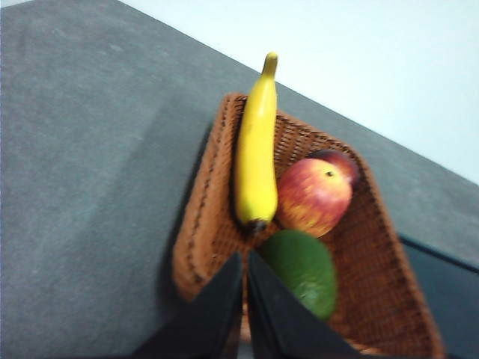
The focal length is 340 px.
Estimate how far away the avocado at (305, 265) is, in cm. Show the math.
True size ≈ 6.3 cm
Endpoints: (277, 232), (335, 301)
Size in the image = √((335 − 277)² + (301 − 232)²) = 90 px
Distance from the camera = focal length × true size ÷ size in the image = 340 × 6.3 ÷ 90 = 23.8 cm
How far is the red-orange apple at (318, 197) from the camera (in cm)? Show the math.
True size ≈ 6.5 cm
Endpoints: (277, 185), (346, 206)
Size in the image = √((346 − 277)² + (206 − 185)²) = 72 px
Distance from the camera = focal length × true size ÷ size in the image = 340 × 6.5 ÷ 72 = 30.7 cm
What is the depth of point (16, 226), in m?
0.224
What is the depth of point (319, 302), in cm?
21.9
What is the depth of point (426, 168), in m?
0.751
